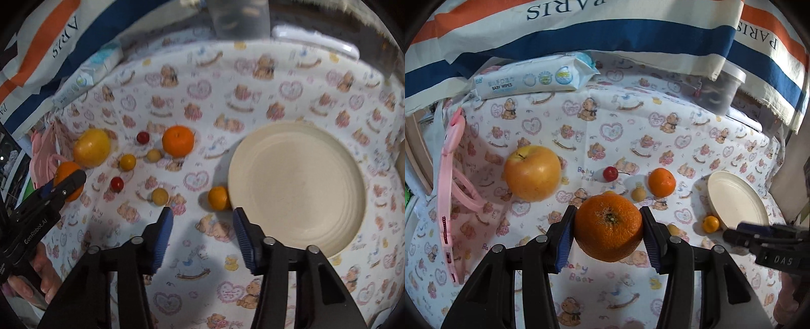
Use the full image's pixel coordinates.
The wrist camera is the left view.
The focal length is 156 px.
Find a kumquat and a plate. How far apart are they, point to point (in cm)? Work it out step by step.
Kumquat: at (218, 198), depth ~ 16.8 cm
Plate: at (299, 187), depth ~ 16.9 cm
Offset in the image plane ~ 10.5 cm
Depth offset = 16.9 - 16.8 = 0.1 cm
Straight-line distance = sqrt(offset in the image plane**2 + depth offset**2) = sqrt(10.5**2 + 0.1**2) = 10.5 cm
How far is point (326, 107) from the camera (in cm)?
17.1
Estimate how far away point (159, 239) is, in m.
0.079
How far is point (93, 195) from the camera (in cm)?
24.5
